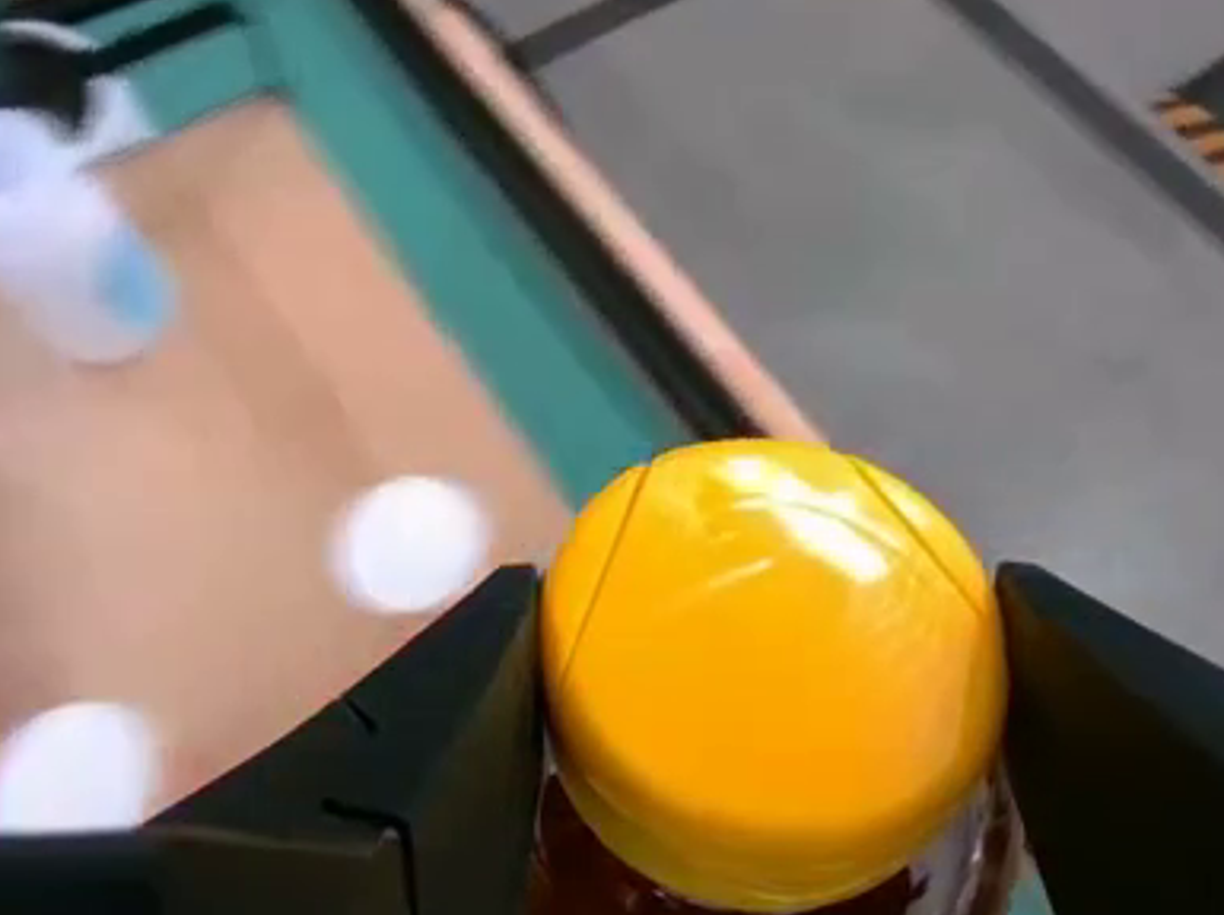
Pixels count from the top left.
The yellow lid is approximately 4.2 centimeters in width.
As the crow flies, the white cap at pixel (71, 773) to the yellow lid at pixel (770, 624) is 13.4 centimeters.
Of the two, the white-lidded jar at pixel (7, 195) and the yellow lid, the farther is the white-lidded jar.
